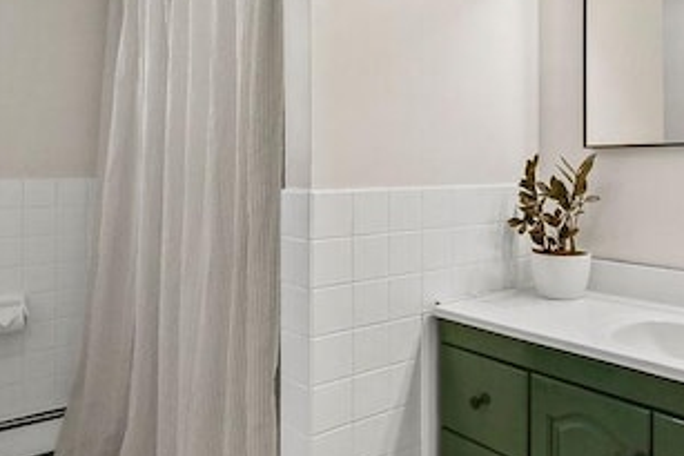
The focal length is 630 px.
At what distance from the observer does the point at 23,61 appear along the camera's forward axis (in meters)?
2.81

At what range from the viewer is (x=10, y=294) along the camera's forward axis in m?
2.84

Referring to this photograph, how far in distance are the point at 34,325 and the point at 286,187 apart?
5.72 ft

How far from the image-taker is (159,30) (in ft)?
7.90

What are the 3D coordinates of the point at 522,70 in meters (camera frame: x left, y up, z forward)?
(-0.62, 0.54, 2.03)

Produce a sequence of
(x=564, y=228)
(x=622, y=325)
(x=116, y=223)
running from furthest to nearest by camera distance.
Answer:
(x=116, y=223) → (x=564, y=228) → (x=622, y=325)

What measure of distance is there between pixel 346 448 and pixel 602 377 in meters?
0.68

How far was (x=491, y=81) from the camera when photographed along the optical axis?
194 centimetres

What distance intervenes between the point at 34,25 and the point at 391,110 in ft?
6.12

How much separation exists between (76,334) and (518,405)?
7.03 ft

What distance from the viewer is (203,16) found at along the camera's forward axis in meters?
2.08

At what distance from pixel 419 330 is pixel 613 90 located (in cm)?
95

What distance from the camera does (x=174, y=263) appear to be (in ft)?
7.46

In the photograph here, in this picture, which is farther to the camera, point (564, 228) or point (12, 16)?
point (12, 16)

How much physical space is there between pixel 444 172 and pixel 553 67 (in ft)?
1.99

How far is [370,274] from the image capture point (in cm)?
167

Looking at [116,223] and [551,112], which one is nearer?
[551,112]

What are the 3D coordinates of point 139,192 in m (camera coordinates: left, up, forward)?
(0.73, 0.14, 2.50)

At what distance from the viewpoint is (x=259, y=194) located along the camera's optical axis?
1.73 metres

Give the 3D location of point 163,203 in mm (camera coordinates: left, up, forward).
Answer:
(604, 93, 2336)

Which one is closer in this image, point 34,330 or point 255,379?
point 255,379

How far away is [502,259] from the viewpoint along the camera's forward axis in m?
1.97

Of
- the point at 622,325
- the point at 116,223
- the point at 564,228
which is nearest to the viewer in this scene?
the point at 622,325
